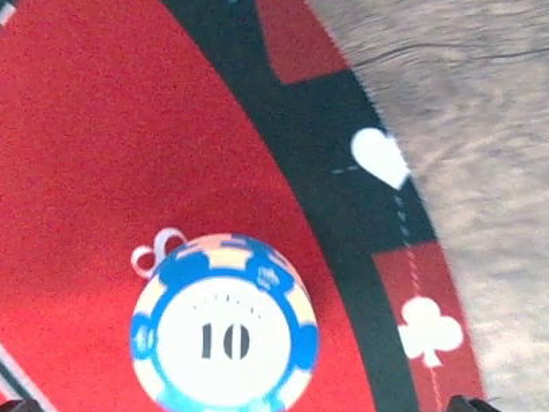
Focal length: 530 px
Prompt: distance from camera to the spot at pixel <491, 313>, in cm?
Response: 12.7 cm

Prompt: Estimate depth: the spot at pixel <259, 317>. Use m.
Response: 0.108 m

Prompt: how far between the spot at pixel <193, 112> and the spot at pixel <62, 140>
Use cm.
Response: 3.0 cm

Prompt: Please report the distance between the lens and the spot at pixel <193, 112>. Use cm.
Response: 11.7 cm

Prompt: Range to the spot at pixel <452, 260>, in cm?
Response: 12.5 cm

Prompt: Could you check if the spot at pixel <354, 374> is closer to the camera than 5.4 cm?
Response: No

